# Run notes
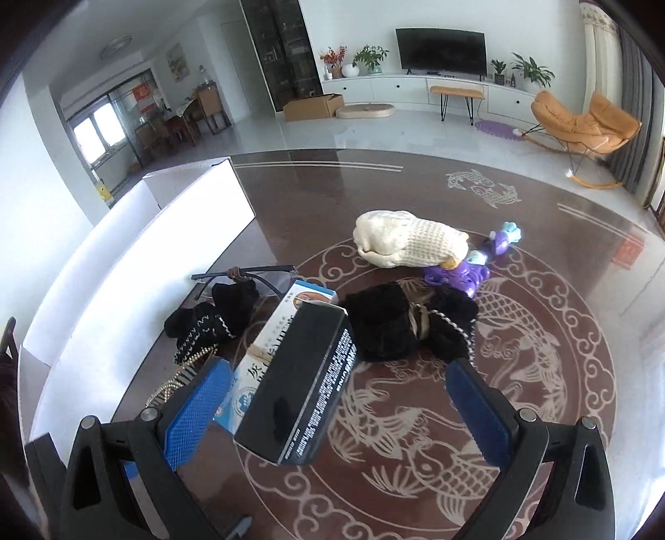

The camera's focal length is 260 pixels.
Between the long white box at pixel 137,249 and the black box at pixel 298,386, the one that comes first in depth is the black box.
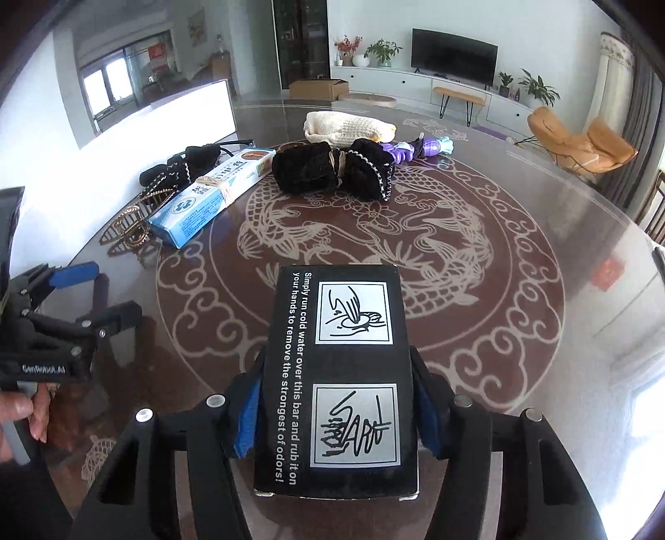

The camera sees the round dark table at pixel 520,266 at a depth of 161 millimetres.
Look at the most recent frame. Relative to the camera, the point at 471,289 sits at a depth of 150 millimetres.
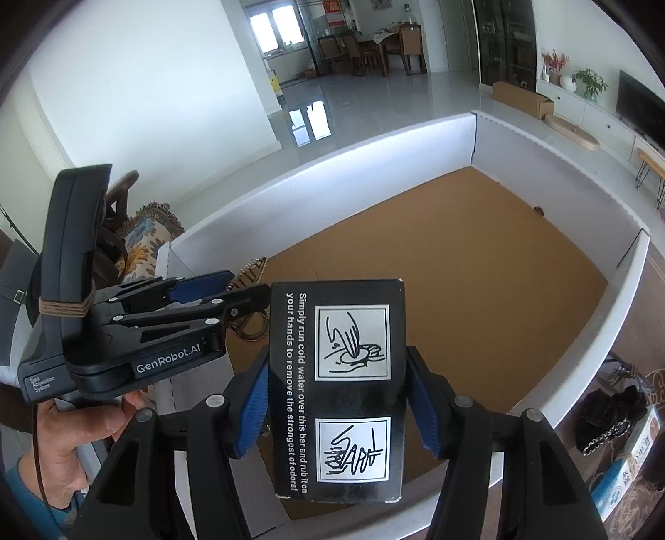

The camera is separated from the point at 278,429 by 98 millimetres.
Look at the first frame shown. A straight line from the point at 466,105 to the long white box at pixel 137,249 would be 2660 millimetres long.
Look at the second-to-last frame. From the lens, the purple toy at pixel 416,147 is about 243 millimetres away.
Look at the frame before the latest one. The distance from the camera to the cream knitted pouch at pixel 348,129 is 239 millimetres.
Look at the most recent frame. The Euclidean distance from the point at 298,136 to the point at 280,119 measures 788 millimetres.
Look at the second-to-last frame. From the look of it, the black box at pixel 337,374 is 91 millimetres from the camera.
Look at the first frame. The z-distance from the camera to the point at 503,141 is 1462 millimetres.
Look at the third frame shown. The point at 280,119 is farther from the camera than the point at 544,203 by 2074 millimetres.
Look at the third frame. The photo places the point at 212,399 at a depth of 76 millimetres.
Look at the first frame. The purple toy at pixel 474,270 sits 201 millimetres from the camera.
